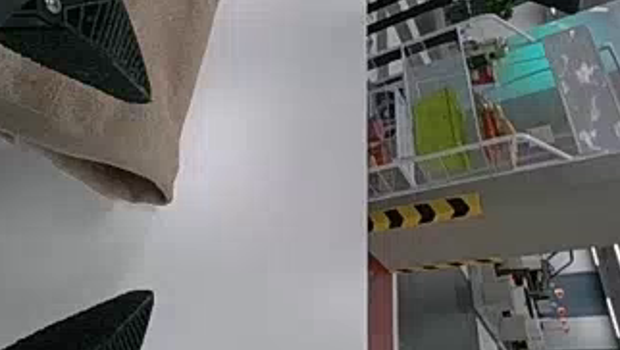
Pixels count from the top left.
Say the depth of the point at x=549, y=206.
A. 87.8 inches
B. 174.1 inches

A

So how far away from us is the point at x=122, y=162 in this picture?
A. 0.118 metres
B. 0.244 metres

B

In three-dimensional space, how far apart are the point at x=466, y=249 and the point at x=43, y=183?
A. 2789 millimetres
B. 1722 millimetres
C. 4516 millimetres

A

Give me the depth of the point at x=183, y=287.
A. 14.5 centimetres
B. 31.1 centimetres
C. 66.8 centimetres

B

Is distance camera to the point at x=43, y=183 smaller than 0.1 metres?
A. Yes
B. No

B

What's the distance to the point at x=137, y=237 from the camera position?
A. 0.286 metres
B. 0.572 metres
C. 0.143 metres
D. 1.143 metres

A

